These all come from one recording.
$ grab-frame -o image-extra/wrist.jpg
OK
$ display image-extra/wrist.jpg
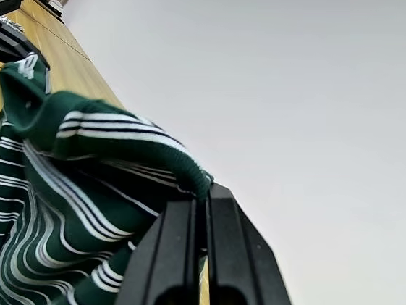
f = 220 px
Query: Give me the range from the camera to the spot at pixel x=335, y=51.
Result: Around 0.574 meters.
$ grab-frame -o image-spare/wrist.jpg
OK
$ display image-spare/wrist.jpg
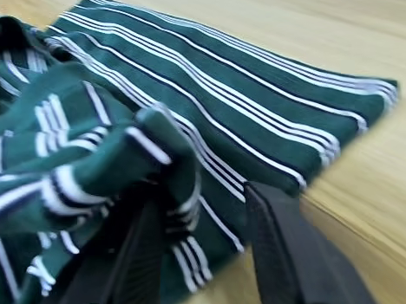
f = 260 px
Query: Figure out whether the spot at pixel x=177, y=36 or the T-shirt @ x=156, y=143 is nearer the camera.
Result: That would be the T-shirt @ x=156, y=143.
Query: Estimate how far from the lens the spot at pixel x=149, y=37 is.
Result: Looks like 0.209 meters.
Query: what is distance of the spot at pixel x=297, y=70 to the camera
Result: Its depth is about 0.150 meters.
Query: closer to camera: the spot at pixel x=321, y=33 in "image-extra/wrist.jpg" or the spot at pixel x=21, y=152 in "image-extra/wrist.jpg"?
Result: That's the spot at pixel x=21, y=152 in "image-extra/wrist.jpg".
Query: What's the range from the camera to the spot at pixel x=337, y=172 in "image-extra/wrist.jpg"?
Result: Maybe 0.493 meters.
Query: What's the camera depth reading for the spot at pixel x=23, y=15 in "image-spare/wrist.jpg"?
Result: Its depth is about 0.324 meters.
